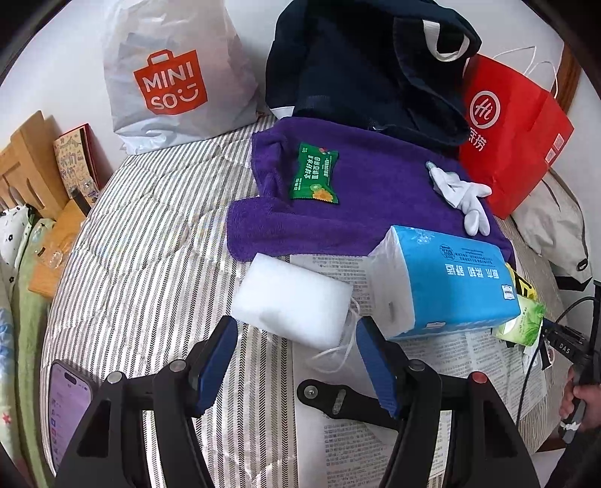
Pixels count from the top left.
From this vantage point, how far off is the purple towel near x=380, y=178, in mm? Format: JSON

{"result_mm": 293}

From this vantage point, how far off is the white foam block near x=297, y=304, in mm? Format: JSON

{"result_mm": 158}

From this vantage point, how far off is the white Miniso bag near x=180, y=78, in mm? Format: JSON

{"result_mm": 189}

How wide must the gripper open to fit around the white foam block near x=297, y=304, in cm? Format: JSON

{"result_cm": 5.2}

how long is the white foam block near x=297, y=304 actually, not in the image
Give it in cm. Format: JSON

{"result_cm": 7.9}

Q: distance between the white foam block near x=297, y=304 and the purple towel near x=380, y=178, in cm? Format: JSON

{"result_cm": 23.0}

